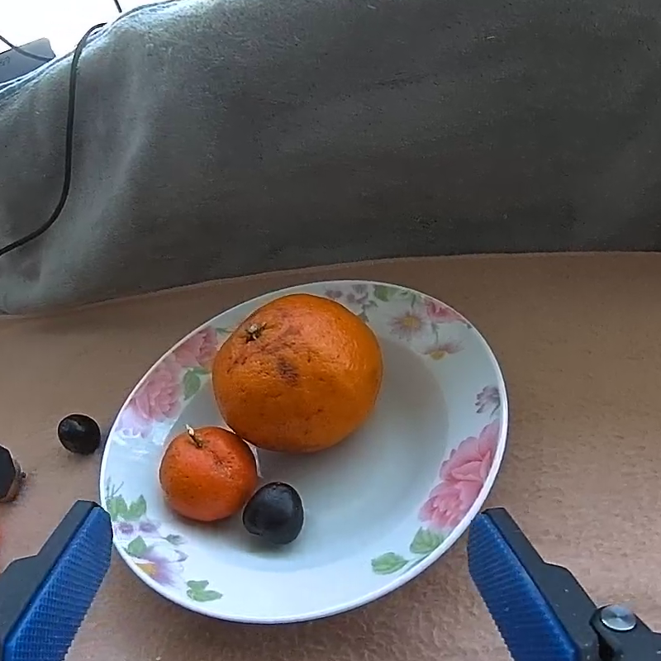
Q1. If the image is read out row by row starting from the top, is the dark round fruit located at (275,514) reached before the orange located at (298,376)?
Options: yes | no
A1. no

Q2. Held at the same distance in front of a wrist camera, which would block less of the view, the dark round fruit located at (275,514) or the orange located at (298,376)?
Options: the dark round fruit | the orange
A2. the dark round fruit

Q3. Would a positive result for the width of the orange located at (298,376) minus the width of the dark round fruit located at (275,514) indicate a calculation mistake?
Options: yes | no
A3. no

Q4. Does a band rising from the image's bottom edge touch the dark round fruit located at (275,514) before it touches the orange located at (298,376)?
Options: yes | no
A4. yes

